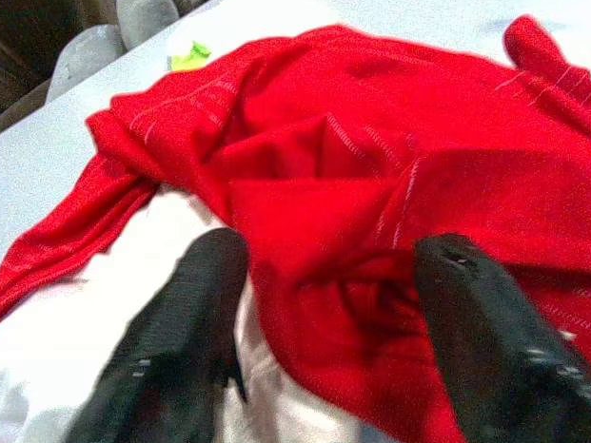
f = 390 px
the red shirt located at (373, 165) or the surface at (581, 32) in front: The red shirt located at (373, 165).
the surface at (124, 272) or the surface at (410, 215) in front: The surface at (410, 215).
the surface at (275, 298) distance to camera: 11.7 cm.
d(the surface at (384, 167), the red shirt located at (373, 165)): 0.4 cm.
